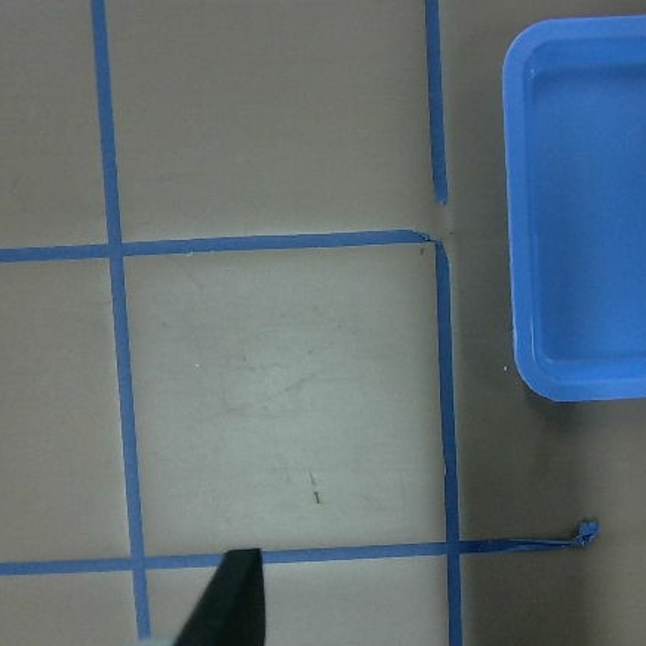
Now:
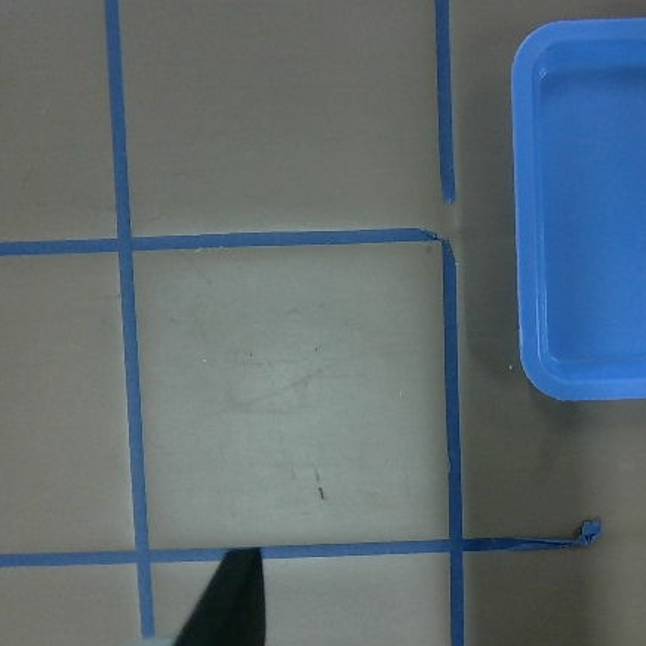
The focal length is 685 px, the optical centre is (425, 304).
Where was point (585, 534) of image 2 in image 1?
[583, 534]
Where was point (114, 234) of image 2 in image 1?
[104, 240]
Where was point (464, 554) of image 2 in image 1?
[461, 557]
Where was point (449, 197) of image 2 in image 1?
[442, 199]
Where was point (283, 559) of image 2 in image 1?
[280, 563]
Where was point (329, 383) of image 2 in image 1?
[323, 386]
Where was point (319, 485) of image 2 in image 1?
[314, 489]
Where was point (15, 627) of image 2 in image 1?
[11, 636]
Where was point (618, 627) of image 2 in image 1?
[617, 628]
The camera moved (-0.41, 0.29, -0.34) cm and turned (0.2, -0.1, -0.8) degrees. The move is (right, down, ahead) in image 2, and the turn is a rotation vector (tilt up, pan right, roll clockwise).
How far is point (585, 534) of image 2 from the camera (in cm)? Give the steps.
In image 1: (583, 534)
Lens distortion: small
Without the rotation = (583, 534) rotated by (-0.2, 0.1, 0.8) degrees = (581, 539)
Disparity in y = 539 - 534 = 5 px, too small to triangulate
Depth by eye: about 53.1 cm
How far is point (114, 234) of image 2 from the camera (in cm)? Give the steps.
In image 1: (104, 240)
Lens distortion: small
Without the rotation = (104, 240) rotated by (-0.2, 0.1, 0.8) degrees = (106, 238)
Disparity in x = 106 - 114 = -8 px, too small to triangulate
Depth by eye: about 51.1 cm
